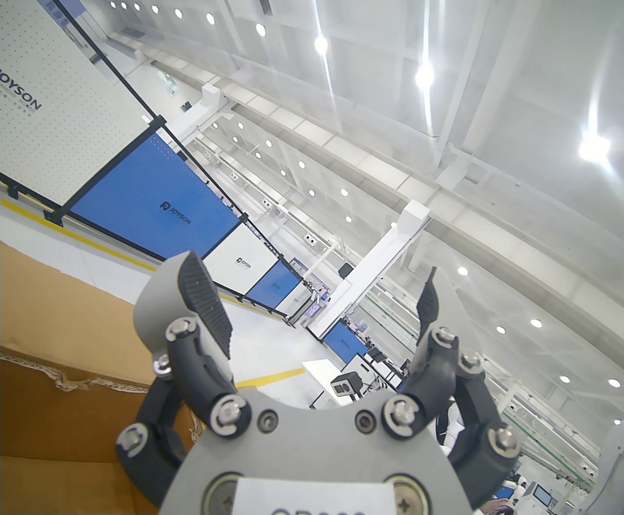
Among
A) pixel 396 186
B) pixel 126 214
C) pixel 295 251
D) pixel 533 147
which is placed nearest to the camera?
pixel 126 214

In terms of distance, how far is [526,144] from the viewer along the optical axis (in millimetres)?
6006

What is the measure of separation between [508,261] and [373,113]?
6.674 meters

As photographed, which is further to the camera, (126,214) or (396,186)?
(396,186)

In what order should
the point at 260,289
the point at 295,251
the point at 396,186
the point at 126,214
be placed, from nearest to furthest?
1. the point at 126,214
2. the point at 260,289
3. the point at 396,186
4. the point at 295,251

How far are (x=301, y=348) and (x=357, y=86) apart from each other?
8735 millimetres

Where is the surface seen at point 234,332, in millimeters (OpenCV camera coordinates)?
(-1071, 954, 2932)

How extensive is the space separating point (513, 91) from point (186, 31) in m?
14.421

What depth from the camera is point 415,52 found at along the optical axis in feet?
20.493

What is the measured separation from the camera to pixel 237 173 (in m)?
11.337

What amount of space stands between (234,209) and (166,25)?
15.411 metres

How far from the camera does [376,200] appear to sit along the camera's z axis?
30.113ft

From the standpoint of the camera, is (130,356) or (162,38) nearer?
(130,356)

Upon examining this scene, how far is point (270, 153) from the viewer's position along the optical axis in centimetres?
1145.5

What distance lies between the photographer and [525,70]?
4.888 m

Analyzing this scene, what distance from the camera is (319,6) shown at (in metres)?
6.761

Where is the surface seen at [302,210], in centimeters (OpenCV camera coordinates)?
(-79.9, -230.7, 1144.4)

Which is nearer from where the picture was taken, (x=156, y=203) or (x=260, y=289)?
(x=156, y=203)

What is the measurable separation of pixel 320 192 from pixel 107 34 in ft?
46.280

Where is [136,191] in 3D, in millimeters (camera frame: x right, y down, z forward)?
(-1623, -587, 1999)

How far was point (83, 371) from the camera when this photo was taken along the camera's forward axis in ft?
0.807

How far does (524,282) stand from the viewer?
7325mm

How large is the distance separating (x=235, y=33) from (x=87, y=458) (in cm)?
1328.0
